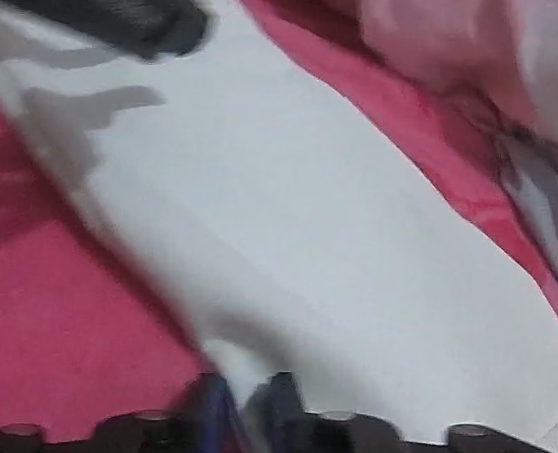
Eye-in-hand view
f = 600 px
Q1. Which object, the spot at column 454, row 245 or the spot at column 121, row 264, has more distance to the camera? Use a full sentence.
A1. Between the spot at column 121, row 264 and the spot at column 454, row 245, the one that lies farther from the camera is the spot at column 454, row 245.

Q2. What's the depth to the spot at column 7, row 186? Use a full sentence.
A2. By my estimate, the spot at column 7, row 186 is 16.3 centimetres from the camera.

Q3. What is the depth value of the spot at column 47, row 98? Use a full sentence.
A3. The photo places the spot at column 47, row 98 at a depth of 18.8 centimetres.

Q4. Tell me how far into the scene the spot at column 484, row 254 sits, measured from the camera. Use a full sentence.
A4. The distance between the lens and the spot at column 484, row 254 is 23.9 centimetres.

Q5. Tell me how far into the scene the spot at column 9, row 54 sits, measured from the camera. Use a full sentence.
A5. By my estimate, the spot at column 9, row 54 is 19.4 centimetres from the camera.

